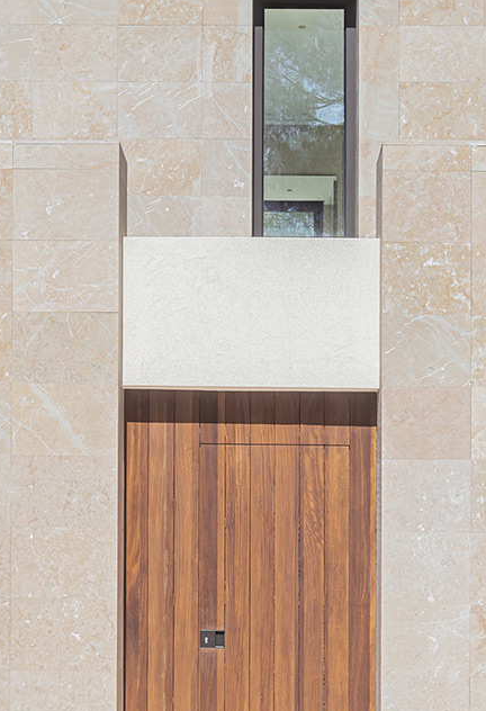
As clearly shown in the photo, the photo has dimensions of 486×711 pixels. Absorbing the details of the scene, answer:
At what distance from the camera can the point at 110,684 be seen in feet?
28.9

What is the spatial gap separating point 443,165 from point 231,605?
12.2ft

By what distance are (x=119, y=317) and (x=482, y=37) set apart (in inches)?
171

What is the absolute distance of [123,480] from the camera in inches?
360

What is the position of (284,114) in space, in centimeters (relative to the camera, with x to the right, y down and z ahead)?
(39, -227, 1095)

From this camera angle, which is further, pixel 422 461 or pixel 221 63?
pixel 221 63

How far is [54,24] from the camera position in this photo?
10.5 metres

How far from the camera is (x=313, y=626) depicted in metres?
9.13

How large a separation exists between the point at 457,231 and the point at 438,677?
10.8ft

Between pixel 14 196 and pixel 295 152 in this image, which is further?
pixel 295 152

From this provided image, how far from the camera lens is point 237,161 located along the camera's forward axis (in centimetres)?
1057

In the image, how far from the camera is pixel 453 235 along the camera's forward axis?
890 cm

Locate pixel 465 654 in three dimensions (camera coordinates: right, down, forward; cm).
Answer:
(161, 216, 884)

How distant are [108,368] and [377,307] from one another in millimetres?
2107

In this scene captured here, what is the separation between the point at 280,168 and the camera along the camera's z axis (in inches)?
431

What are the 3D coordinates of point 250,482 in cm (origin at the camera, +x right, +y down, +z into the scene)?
(5, 97, 918)

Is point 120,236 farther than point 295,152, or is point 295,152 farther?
point 295,152

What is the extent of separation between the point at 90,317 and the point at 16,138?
8.47 feet

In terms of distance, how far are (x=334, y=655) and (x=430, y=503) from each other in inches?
54.4

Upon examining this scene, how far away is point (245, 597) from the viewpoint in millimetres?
9126

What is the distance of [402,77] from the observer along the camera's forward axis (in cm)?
1060
